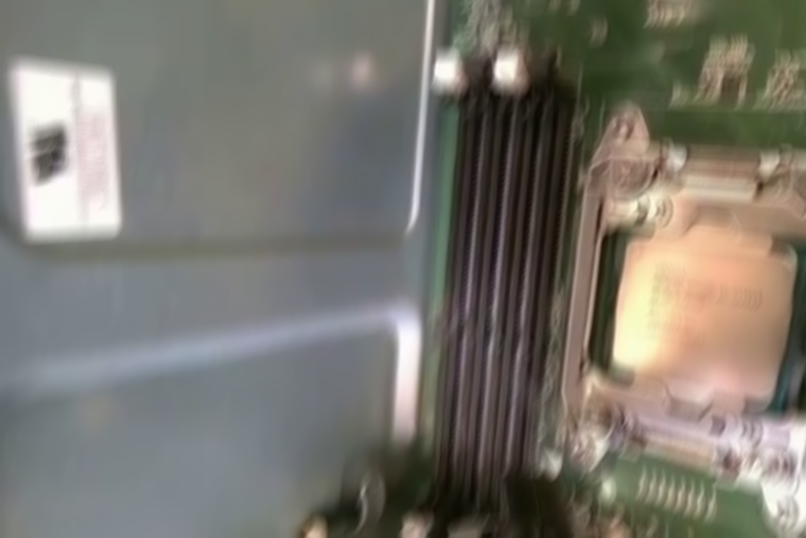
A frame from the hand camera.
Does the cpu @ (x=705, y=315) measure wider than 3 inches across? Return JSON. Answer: {"answer": false}
